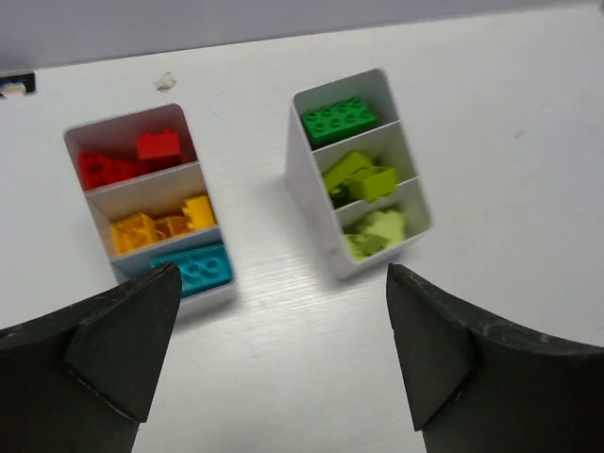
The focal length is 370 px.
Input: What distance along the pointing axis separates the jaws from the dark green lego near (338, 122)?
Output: 21.0 cm
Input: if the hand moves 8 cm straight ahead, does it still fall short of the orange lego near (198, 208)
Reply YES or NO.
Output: YES
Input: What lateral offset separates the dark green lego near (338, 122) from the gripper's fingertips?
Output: Right: 4.4 cm
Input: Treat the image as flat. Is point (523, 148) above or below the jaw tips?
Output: Above
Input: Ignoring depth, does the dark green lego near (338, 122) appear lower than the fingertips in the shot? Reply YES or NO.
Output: NO
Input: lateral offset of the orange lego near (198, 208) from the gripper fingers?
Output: Left: 8.4 cm
